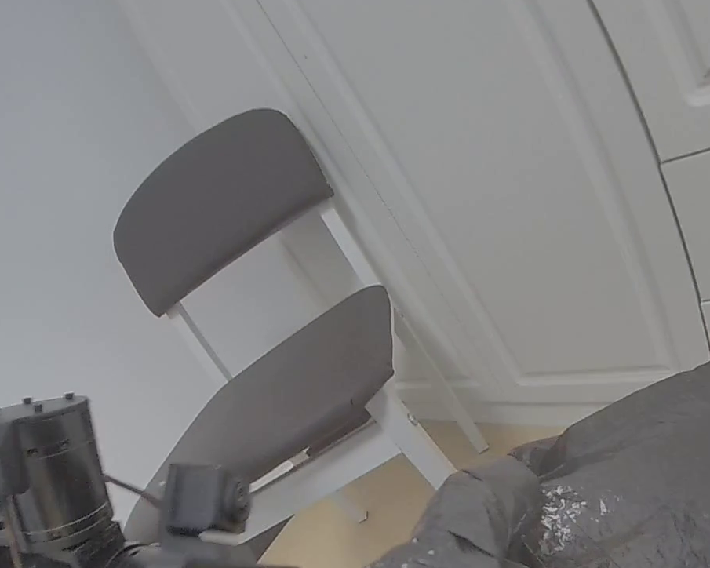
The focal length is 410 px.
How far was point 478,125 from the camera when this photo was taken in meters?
0.475

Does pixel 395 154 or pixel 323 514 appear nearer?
pixel 395 154

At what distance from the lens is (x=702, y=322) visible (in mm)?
380

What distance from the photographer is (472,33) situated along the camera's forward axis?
418 mm

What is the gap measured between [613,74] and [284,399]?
47.9cm

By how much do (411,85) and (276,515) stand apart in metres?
0.528

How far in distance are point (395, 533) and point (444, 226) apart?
24.07 inches

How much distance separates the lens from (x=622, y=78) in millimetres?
330

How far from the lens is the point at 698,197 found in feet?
1.068

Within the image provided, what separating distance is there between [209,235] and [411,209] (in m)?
0.336

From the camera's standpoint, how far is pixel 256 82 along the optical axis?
0.705m

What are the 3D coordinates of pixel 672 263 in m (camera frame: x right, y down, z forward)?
(0.363, -0.038, 0.379)

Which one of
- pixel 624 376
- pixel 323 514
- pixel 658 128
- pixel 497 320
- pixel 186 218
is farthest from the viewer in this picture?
pixel 323 514

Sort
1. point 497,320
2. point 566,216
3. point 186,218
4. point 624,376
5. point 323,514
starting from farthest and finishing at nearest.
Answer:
1. point 323,514
2. point 186,218
3. point 497,320
4. point 624,376
5. point 566,216

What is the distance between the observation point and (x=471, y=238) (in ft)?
1.905

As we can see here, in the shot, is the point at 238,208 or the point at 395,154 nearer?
the point at 395,154

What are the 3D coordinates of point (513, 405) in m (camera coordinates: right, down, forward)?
(0.308, 0.239, 0.733)

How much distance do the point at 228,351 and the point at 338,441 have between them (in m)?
0.617

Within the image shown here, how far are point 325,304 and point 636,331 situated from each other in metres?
0.683

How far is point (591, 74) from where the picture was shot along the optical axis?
35.1 cm

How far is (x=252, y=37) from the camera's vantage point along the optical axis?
2.138 feet

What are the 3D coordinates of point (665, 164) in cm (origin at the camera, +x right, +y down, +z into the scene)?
(30.9, -14.0, 33.7)

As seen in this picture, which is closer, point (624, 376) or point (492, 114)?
point (492, 114)
